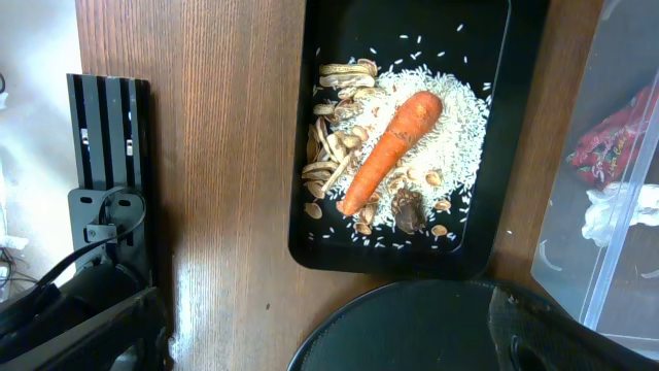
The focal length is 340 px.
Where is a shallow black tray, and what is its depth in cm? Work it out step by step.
Pixel: (351, 26)
Edge pixels: (297, 124), (516, 141)
Span in the image = √((516 − 297)² + (141 − 124)²) = 220 px
Physical span ≈ 20.3 cm
Depth = focal length × physical span / span in the image = 340 × 20.3 / 220 = 31.4 cm
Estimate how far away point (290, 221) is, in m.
0.32
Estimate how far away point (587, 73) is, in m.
0.31
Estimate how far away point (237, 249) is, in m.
0.35
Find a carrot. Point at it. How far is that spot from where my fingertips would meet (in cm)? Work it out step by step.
Where the fingertips would meet: pixel (327, 305), depth ≈ 9.5 cm
Carrot: pixel (415, 119), depth ≈ 29.1 cm
Forward = object depth − fingertip depth = 29.1 − 9.5 = 19.6 cm
Right of the fingertips ≈ 7.4 cm
Down from the fingertips ≈ -9.3 cm
Straight-line distance = √(forward² + right² + down²) = √(19.6² + 7.4² + (-9.3)²) = 22.9 cm
